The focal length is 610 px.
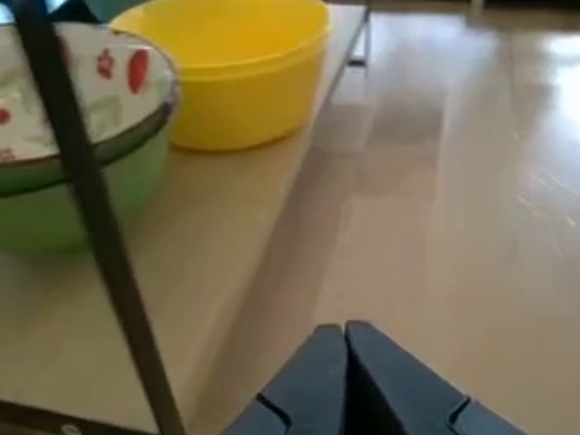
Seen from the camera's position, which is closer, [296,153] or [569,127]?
[296,153]

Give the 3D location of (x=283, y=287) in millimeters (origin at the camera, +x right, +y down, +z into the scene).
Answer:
(-4, 35, 304)

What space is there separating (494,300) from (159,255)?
0.518 feet

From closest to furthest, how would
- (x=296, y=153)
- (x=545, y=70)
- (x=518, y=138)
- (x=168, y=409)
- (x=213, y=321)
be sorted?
(x=168, y=409) → (x=213, y=321) → (x=296, y=153) → (x=518, y=138) → (x=545, y=70)

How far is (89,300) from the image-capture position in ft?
0.78

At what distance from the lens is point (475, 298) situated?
29.2 centimetres

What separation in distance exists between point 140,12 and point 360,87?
0.19m

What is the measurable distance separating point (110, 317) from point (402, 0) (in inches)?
20.66

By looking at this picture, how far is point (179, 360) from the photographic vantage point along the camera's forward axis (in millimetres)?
209

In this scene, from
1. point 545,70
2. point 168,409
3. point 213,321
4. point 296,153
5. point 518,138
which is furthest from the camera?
point 545,70

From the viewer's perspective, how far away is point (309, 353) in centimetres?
9.0

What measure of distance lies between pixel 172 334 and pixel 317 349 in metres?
0.14

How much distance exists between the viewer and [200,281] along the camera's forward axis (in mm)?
241

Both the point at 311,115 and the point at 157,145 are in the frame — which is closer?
the point at 157,145

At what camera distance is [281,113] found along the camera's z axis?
30.9cm

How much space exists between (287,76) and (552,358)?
175 millimetres

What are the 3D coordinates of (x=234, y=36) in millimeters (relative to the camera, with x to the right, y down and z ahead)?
(-33, -107, 365)

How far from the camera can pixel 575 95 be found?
459mm

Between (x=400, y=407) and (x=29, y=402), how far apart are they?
16.9cm

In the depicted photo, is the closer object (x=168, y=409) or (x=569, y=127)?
(x=168, y=409)

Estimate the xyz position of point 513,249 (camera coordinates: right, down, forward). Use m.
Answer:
(0.116, 0.017, 0.320)

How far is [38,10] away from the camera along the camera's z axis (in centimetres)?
10.9

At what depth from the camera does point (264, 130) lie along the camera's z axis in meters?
0.31
